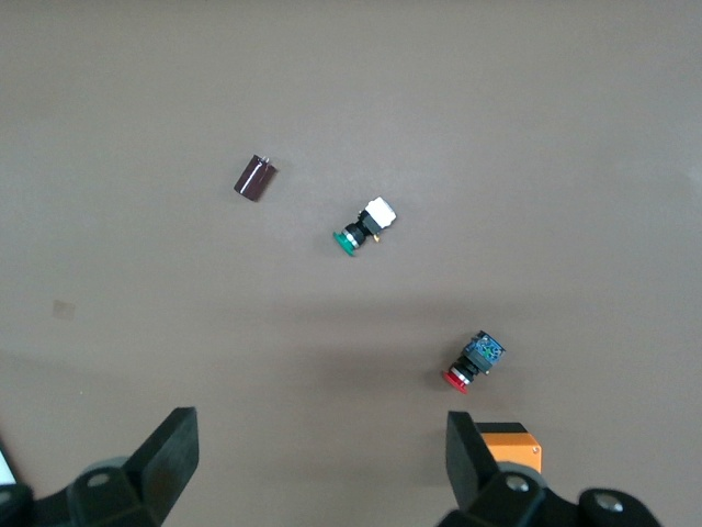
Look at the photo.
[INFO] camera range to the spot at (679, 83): 52.3 cm.
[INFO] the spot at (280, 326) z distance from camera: 56.3 cm.
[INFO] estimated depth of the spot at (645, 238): 54.0 cm.
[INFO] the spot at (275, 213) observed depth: 55.1 cm.
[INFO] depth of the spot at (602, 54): 52.3 cm.
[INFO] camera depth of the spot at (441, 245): 54.8 cm.
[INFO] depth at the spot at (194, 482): 58.5 cm.
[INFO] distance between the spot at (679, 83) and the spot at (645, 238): 19.5 cm.
